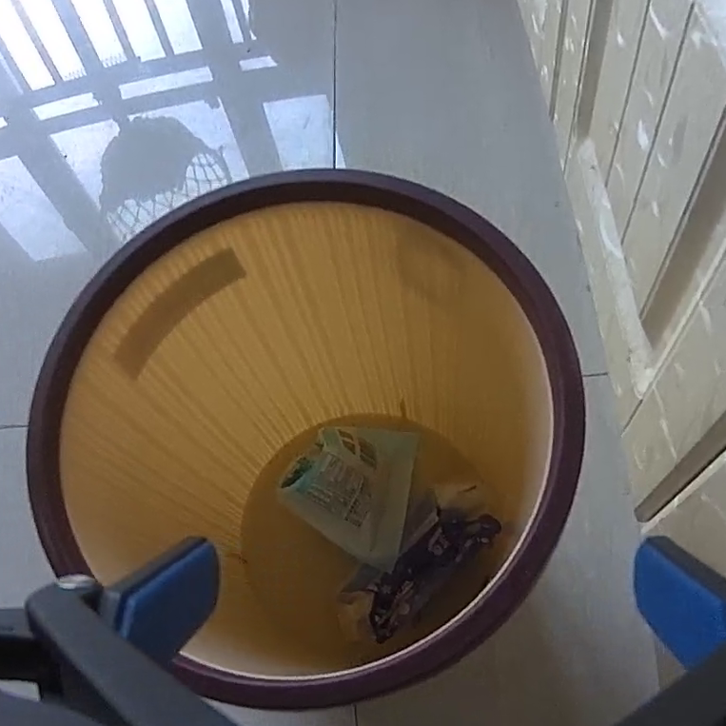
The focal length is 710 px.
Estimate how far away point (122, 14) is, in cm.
83.2
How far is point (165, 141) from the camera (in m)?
0.712
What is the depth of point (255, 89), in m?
0.737
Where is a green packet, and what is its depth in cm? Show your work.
Pixel: (351, 485)
Edges: (280, 482), (407, 502)
Size in the image = √((407 − 280)² + (502 − 482)²) = 129 px
Actual size ≈ 9.4 cm
Distance = focal length × actual size ÷ size in the image = 710 × 9.4 ÷ 129 = 51.7 cm
